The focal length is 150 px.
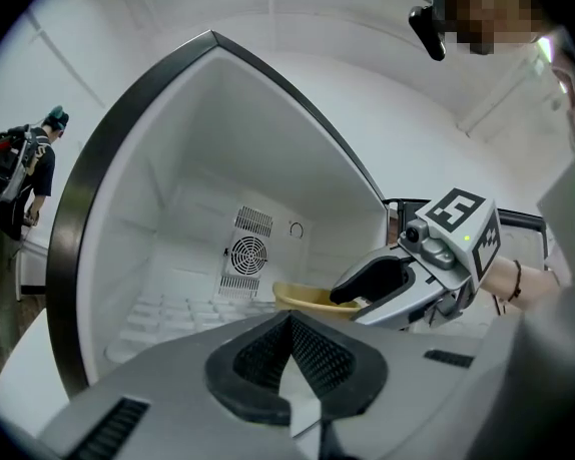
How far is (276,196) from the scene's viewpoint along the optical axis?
32.9 cm

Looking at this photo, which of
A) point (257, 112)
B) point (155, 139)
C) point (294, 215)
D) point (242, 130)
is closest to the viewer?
point (155, 139)

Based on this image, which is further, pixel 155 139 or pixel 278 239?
pixel 278 239

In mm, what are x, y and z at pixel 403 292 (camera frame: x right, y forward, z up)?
(109, 117, -58)

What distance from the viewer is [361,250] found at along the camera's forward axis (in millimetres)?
309

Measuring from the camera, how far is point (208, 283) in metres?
0.257

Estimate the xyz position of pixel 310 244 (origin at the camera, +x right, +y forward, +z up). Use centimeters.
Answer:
(6.3, 42.0, -3.9)

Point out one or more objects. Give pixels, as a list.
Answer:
- container (300,298)

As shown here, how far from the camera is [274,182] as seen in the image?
0.272 meters

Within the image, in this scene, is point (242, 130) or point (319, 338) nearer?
point (319, 338)

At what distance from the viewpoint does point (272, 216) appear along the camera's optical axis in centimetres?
35.4

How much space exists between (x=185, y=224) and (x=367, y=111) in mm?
1058

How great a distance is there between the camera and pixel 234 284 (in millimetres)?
290

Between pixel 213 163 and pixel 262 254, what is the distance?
206mm

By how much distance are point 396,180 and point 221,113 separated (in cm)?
77.1

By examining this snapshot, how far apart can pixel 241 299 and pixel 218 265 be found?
9.4cm

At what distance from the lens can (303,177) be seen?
24.0cm

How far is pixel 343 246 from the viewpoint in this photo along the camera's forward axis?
34.6 cm
